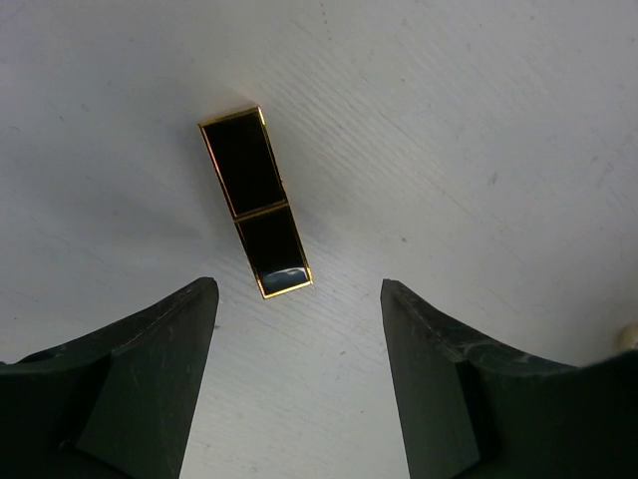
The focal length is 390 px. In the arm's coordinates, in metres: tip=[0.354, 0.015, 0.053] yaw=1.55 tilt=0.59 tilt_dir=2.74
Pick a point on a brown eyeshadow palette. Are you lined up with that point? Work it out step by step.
Brown eyeshadow palette: pixel (235, 137)
Going straight down, the gripper lands at: (290, 272)
Offset right in the image: about -0.019 m
Offset up in the image: about 0.055 m
Image right, in the arm's axes = (cos(yaw), sin(yaw)) = (cos(1.55), sin(1.55)) = (0.021, 1.000)
Image up, in the arm's axes = (-sin(yaw), cos(yaw)) = (-1.000, 0.021)
Move = offset right * image right + offset up * image up = -0.019 * (0.021, 1.000) + 0.055 * (-1.000, 0.021) = (-0.055, -0.018) m
New position = tip + move = (0.354, 0.015) + (-0.055, -0.018) = (0.299, -0.003) m
Length of the move = sqrt((-0.055)^2 + (-0.018)^2) = 0.058 m
Lined up (within 0.02 m)? 0.058 >= 0.02, so no
